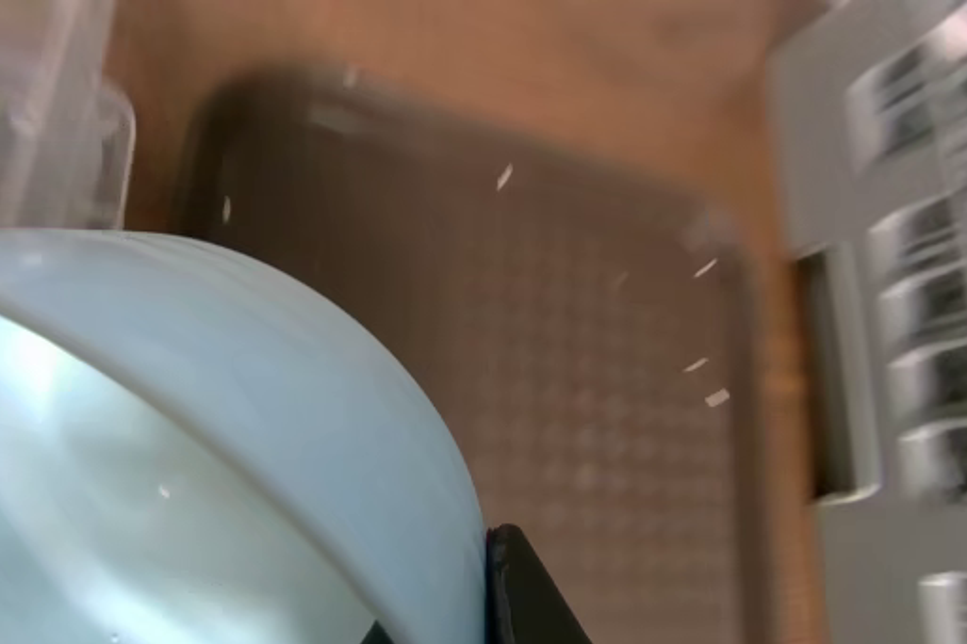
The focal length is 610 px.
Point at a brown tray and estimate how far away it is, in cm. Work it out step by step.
Pixel: (536, 272)
Edge pixels: (293, 72), (763, 539)
Size in pixels = √((763 - 293)² + (539 - 72)²) = 663 px
Physical size ≈ 33.3 cm
Depth = focal length · physical size / size in pixels = 610 · 33.3 / 663 = 30.6 cm
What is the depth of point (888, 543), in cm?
30.8
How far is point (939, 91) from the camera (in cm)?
32.8
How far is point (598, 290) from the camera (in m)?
0.321
